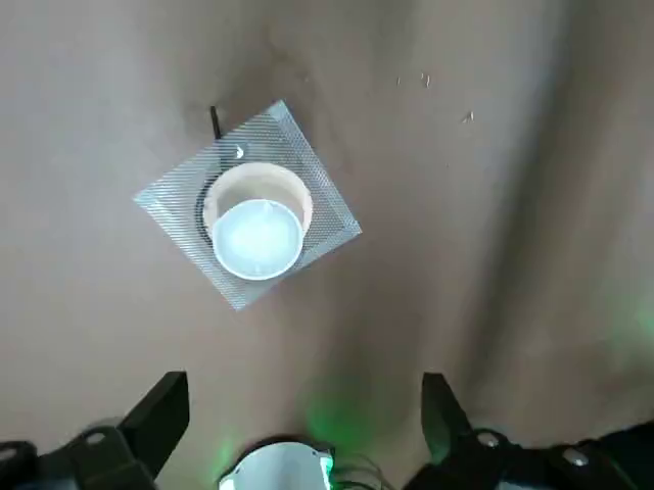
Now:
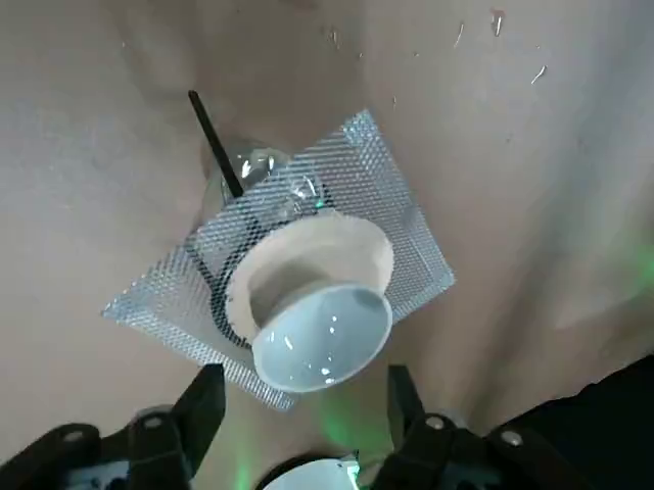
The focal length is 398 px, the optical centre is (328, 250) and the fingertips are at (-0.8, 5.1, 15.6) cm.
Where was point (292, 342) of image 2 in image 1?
[236, 236]
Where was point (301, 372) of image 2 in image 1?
[242, 262]
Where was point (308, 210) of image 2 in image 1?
[254, 158]
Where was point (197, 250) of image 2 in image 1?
[189, 171]
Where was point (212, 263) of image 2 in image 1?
[197, 182]
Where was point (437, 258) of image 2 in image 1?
[344, 209]
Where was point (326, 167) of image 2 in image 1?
[263, 133]
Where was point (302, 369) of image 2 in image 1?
[243, 260]
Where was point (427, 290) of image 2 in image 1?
[340, 233]
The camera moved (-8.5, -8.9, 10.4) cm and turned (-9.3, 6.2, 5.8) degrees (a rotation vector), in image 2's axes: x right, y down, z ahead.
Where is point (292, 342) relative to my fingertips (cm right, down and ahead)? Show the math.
Same point in image 1: (236, 236)
Lens distortion: small
With the camera's turn undone = (236, 236) rotated by (9.3, -6.2, -5.8) degrees = (183, 181)
Parallax in y = 181 - 342 = -161 px
Pixels from centre = 181 - 250 = -69 px
Depth = (focal length · move down - pixels from centre · move ahead) / parallax = (398 · (-8.9) - (-69) · 10.4) / (-161) = (-3542.2 - (-717.6)) / (-161) = -2824.6 / (-161) = 17.5 cm
Right of the camera = (x - centre x) · depth / focal length = (292 - 328) · 17.5 / 398 = -1.6 cm
Down from the camera = (y - centre y) · depth / focal length = (342 - 250) · 17.5 / 398 = 4.0 cm
From the fingertips = (right, down, depth) - fingertips = (-1.6, 4.0, 17.5) - (-0.8, 5.1, 15.6) = (-0.8, -1.1, 1.9) cm
Between the fingers? no
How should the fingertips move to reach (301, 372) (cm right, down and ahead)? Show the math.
Same point in image 1: (242, 262)
Lens distortion: small
With the camera's turn undone = (242, 262) rotated by (9.3, -6.2, -5.8) degrees = (193, 208)
Parallax in y = 208 - 372 = -164 px
Pixels from centre = 208 - 250 = -42 px
Depth = (focal length · move down - pixels from centre · move ahead) / parallax = (398 · (-8.9) - (-42) · 10.4) / (-164) = (-3542.2 - (-436.8)) / (-164) = -3105.4 / (-164) = 18.9 cm
Right of the camera = (x - centre x) · depth / focal length = (301 - 328) · 18.9 / 398 = -1.3 cm
Down from the camera = (y - centre y) · depth / focal length = (372 - 250) · 18.9 / 398 = 5.8 cm
From the fingertips = (right, down, depth) - fingertips = (-1.3, 5.8, 18.9) - (-0.8, 5.1, 15.6) = (-0.5, 0.7, 3.3) cm
Between the fingers? no
